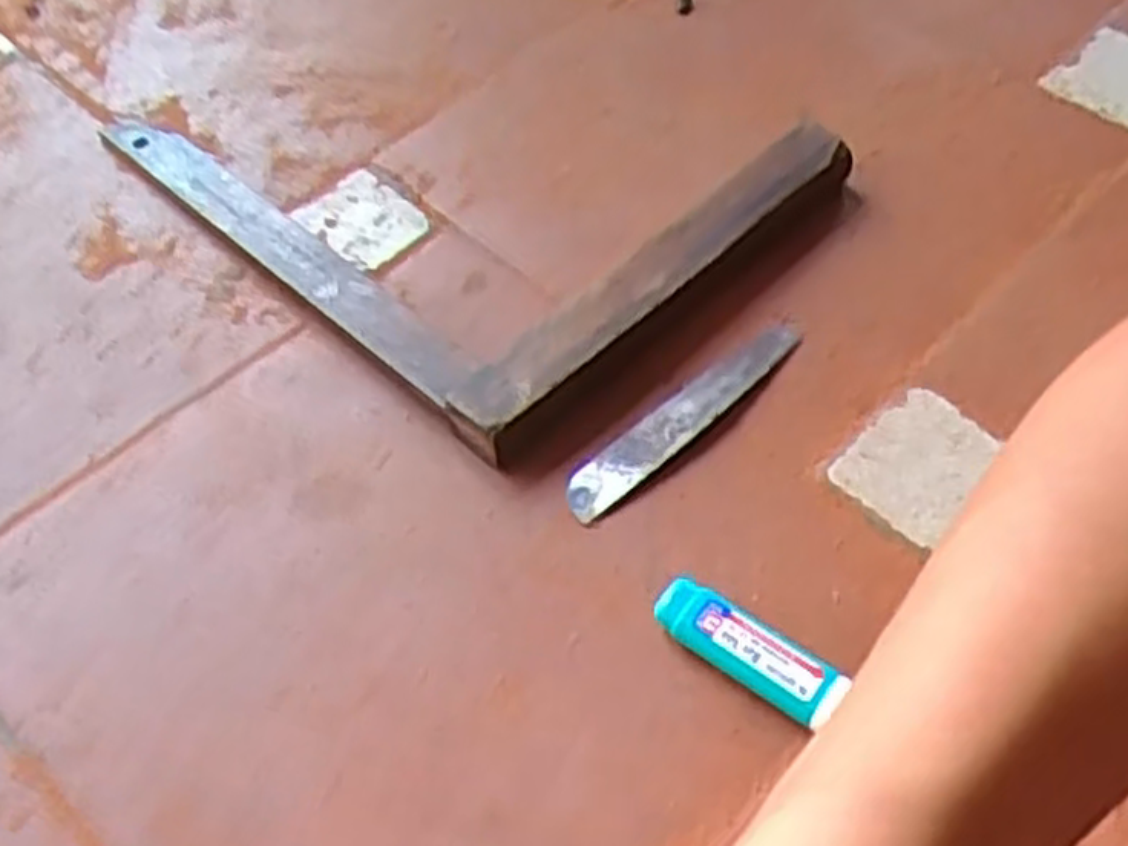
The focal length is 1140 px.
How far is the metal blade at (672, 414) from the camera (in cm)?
50.8
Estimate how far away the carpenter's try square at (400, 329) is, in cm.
59.0
